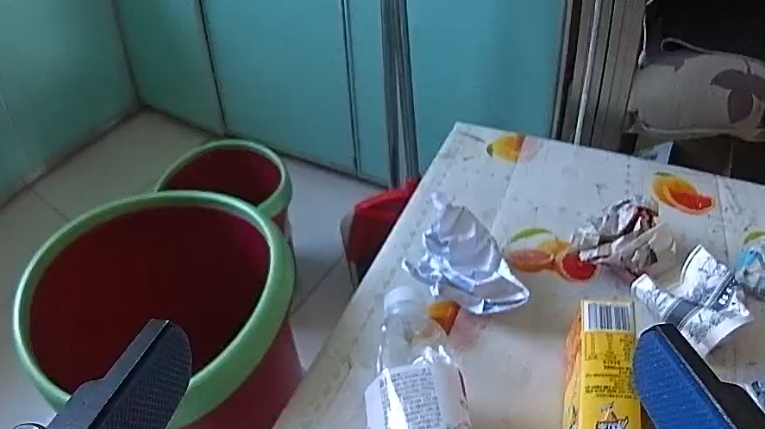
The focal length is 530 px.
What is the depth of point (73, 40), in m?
1.282
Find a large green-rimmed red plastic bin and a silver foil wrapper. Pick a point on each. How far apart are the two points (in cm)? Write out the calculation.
Large green-rimmed red plastic bin: pixel (200, 262), depth ~ 51.9 cm
Silver foil wrapper: pixel (463, 266), depth ~ 40.0 cm
Difference in the image plane ~ 26.1 cm
Depth difference = 51.9 - 40.0 = 11.9 cm
Distance = sqrt(difference in the image plane**2 + depth difference**2) = sqrt(26.1**2 + 11.9**2) = 28.7 cm
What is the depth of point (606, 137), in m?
0.617
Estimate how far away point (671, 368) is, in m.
0.095
